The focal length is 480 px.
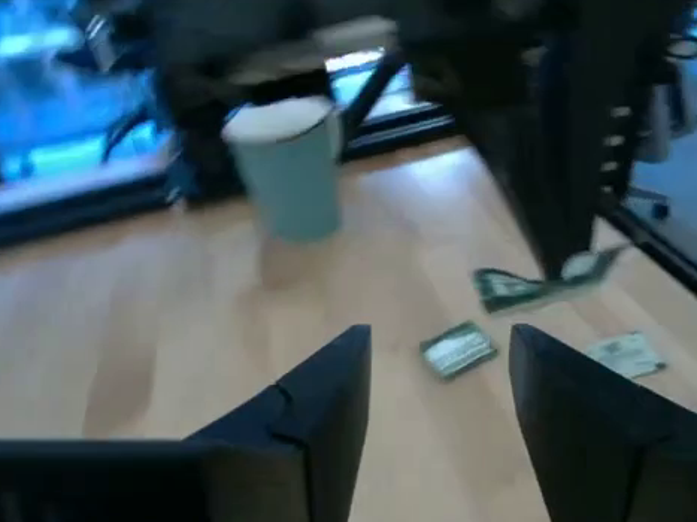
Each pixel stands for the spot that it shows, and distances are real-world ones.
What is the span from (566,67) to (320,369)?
0.325 ft

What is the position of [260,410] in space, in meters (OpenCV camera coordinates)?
(-0.012, 0.020, 0.067)

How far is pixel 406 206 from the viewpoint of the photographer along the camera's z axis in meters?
0.521

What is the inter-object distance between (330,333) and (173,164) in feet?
1.212

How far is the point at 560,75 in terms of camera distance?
0.397ft

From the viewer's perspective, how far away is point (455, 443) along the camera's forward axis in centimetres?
30.0

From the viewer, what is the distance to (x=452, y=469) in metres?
0.288

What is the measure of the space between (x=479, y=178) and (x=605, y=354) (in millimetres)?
267

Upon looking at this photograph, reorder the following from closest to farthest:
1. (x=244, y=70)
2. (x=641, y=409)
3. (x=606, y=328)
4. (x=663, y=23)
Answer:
1. (x=641, y=409)
2. (x=663, y=23)
3. (x=244, y=70)
4. (x=606, y=328)

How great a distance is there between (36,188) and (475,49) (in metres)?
0.698

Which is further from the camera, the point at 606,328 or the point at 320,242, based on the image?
the point at 320,242

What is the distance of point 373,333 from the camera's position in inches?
15.26

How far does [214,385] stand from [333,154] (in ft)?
0.725

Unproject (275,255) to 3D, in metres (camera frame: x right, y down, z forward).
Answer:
(-0.071, -0.005, 0.495)

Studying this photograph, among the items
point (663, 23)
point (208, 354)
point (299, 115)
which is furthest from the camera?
point (299, 115)

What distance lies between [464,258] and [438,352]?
0.114m

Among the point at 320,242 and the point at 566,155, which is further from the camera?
the point at 320,242

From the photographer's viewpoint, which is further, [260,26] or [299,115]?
[299,115]

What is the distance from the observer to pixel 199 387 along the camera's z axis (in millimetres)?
381

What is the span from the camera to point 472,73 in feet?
0.417

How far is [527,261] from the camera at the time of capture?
417 mm

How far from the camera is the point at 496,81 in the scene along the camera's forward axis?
127 millimetres

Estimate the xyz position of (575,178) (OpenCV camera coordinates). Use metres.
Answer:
(0.063, -0.023, 0.128)
